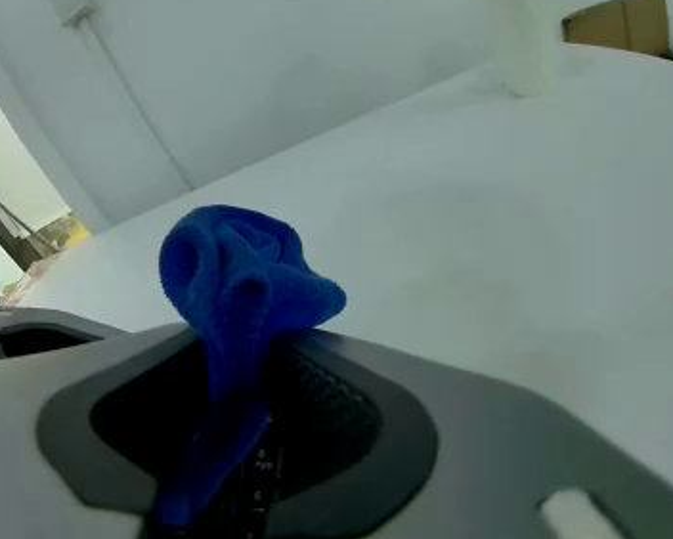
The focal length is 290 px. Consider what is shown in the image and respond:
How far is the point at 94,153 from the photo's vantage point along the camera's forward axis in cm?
50.0

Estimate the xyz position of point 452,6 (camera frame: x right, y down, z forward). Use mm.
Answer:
(284, -500, 447)

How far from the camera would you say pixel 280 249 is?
10.5cm

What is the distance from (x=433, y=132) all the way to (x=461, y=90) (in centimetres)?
12.5

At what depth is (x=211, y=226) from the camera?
0.095 meters

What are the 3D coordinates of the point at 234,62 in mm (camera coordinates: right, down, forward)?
(-185, -407, 447)

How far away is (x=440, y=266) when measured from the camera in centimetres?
20.3

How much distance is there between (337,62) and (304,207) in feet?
1.264

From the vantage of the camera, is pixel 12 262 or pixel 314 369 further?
pixel 12 262

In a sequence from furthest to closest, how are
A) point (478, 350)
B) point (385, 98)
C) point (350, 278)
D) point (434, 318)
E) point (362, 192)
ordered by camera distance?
point (385, 98) → point (362, 192) → point (350, 278) → point (434, 318) → point (478, 350)

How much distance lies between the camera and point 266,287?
9.5cm

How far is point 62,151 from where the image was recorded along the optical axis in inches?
18.48

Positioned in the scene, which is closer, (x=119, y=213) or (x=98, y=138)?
(x=98, y=138)

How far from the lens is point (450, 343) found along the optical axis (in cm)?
16.8

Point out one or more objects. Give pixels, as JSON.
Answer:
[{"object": "white vase", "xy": [519, 29]}]

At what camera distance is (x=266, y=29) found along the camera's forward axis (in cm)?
41.7

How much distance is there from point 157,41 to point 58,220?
1150 millimetres

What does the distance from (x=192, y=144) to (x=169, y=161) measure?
77mm
